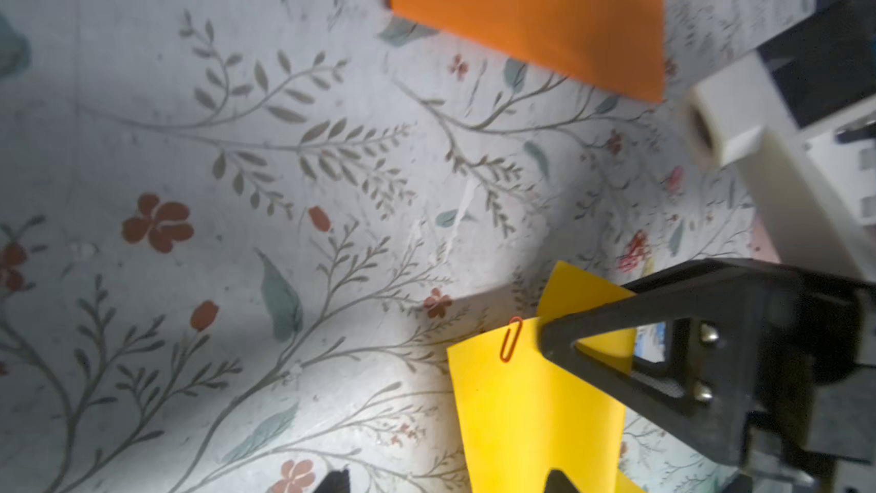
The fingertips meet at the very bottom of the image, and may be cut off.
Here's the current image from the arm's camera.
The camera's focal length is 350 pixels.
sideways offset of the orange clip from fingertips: 2.7 cm right
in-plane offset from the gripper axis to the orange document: 8.3 cm right, then 12.4 cm up
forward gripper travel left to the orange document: 18.2 cm
